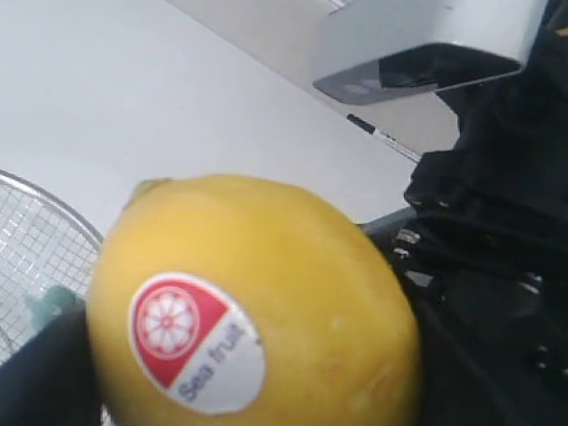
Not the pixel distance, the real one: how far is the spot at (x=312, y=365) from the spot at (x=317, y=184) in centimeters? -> 52.6cm.
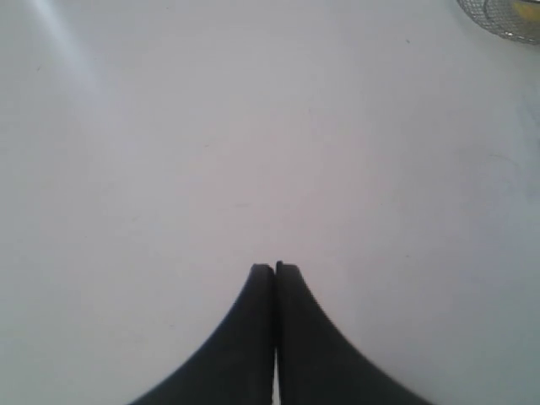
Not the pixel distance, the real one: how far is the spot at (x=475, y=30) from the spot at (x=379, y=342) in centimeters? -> 30.3cm.
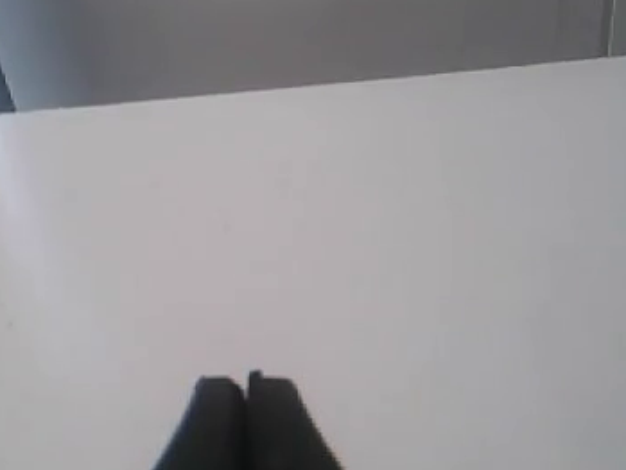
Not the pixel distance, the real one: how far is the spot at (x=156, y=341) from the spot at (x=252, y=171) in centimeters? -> 19.8cm.
